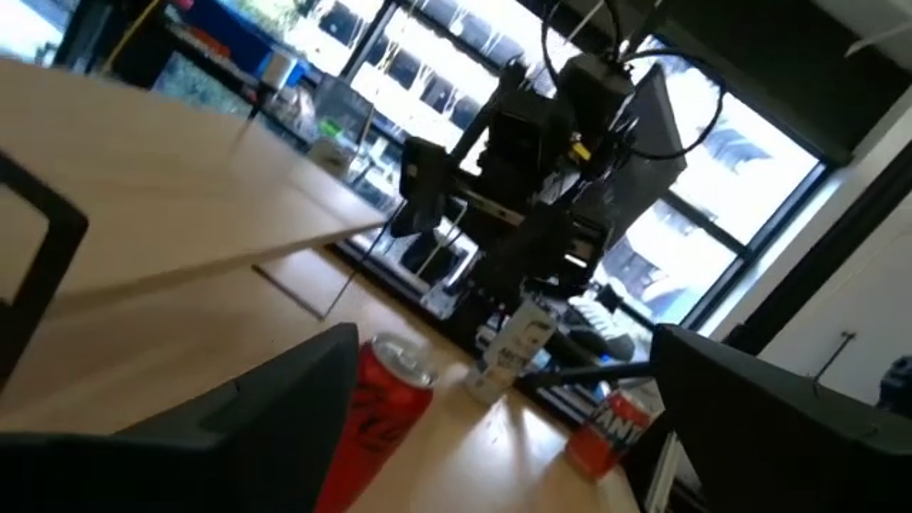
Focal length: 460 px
* **the red can located at (374, 411) from gripper fingertips:** 20.2 centimeters
